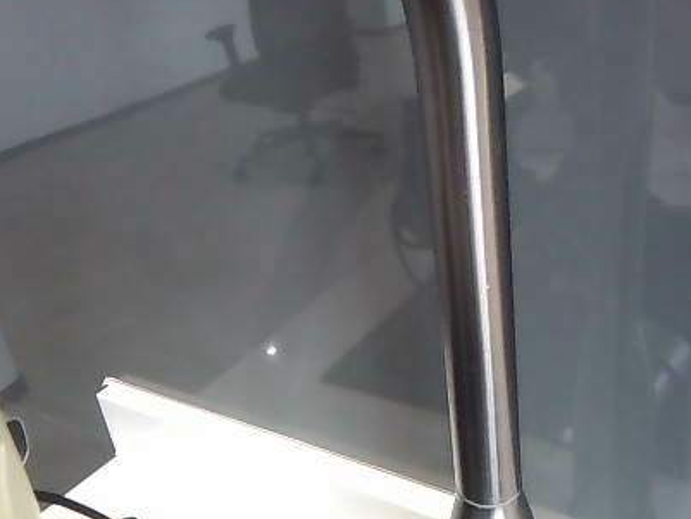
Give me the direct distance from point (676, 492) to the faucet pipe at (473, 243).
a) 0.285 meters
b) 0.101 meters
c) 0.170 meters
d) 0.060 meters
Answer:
c)
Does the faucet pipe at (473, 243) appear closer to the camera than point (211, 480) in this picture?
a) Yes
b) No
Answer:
a)
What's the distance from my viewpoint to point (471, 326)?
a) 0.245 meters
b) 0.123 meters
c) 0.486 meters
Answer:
a)
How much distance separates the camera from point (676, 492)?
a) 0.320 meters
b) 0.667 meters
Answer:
a)
